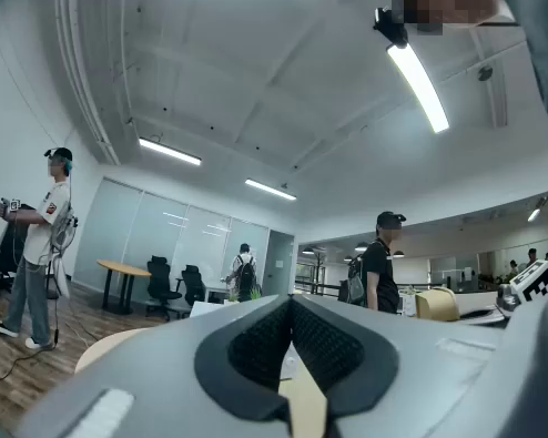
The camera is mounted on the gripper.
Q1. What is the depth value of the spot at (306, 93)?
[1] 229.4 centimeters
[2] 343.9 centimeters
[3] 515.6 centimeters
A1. [1]

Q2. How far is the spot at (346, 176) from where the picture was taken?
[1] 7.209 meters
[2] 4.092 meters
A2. [2]

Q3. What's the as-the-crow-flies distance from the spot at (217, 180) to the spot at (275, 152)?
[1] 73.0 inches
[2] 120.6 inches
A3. [1]

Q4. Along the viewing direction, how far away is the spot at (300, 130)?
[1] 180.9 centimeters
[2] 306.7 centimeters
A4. [2]

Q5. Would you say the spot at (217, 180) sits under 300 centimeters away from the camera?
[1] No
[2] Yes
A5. [1]

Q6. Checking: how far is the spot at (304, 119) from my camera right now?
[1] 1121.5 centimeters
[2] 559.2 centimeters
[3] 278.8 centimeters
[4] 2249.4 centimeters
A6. [3]

